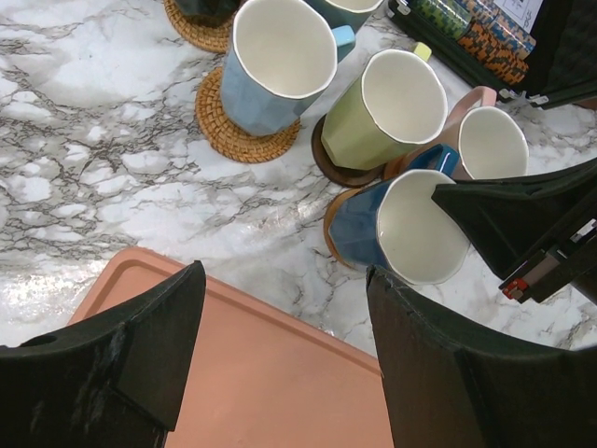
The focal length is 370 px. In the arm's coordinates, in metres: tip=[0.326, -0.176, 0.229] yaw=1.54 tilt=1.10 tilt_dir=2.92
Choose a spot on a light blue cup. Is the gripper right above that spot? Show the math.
Light blue cup: at (281, 61)
Where the gripper would land: (224, 287)
Gap right in the picture ≈ 0.030 m
Gap up in the picture ≈ 0.181 m
Picture right, in the arm's axes = (cos(yaw), sin(yaw)) = (cos(1.54), sin(1.54)) = (0.031, 1.000)
Picture up, in the arm's axes = (-sin(yaw), cos(yaw)) = (-1.000, 0.031)
Move = gap right × picture right + gap up × picture up = 0.030 × (0.031, 1.000) + 0.181 × (-1.000, 0.031) = (-0.180, 0.036) m
New position = tip + move = (0.326, -0.176) + (-0.180, 0.036) = (0.146, -0.140) m
Distance to move = √((-0.180)² + 0.036²) = 0.184 m
Lined up (within 0.02 m)? 0.184 ≥ 0.02, so no
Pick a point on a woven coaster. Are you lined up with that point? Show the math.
Woven coaster: at (229, 135)
Where the gripper would land: (224, 287)
Gap right in the picture ≈ 0.002 m
Gap up in the picture ≈ 0.148 m
Picture right, in the arm's axes = (cos(yaw), sin(yaw)) = (cos(1.54), sin(1.54)) = (0.031, 1.000)
Picture up, in the arm's axes = (-sin(yaw), cos(yaw)) = (-1.000, 0.031)
Move = gap right × picture right + gap up × picture up = 0.002 × (0.031, 1.000) + 0.148 × (-1.000, 0.031) = (-0.148, 0.007) m
New position = tip + move = (0.326, -0.176) + (-0.148, 0.007) = (0.178, -0.169) m
Distance to move = √((-0.148)² + 0.007²) = 0.148 m
Lined up (within 0.02 m)? 0.148 ≥ 0.02, so no
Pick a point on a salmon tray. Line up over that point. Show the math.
Salmon tray: at (271, 374)
Where the gripper would land: (224, 287)
Gap right in the picture ≈ 0.049 m
Gap up in the picture ≈ -0.079 m
Picture right, in the arm's axes = (cos(yaw), sin(yaw)) = (cos(1.54), sin(1.54)) = (0.031, 1.000)
Picture up, in the arm's axes = (-sin(yaw), cos(yaw)) = (-1.000, 0.031)
Move = gap right × picture right + gap up × picture up = 0.049 × (0.031, 1.000) + (-0.079) × (-1.000, 0.031) = (0.081, 0.047) m
New position = tip + move = (0.326, -0.176) + (0.081, 0.047) = (0.407, -0.129) m
Distance to move = √(0.081² + 0.047²) = 0.094 m
Lined up already (within 0.02 m)? 0.094 ≥ 0.02, so no
